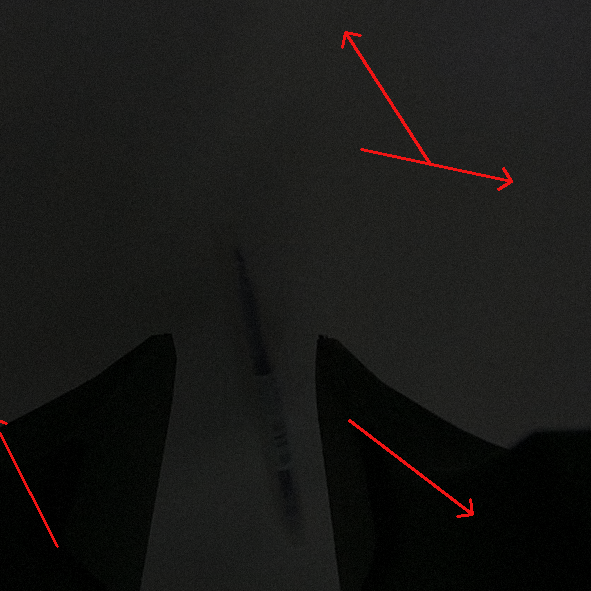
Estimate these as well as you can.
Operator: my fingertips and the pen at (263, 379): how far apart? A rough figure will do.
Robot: 5 cm
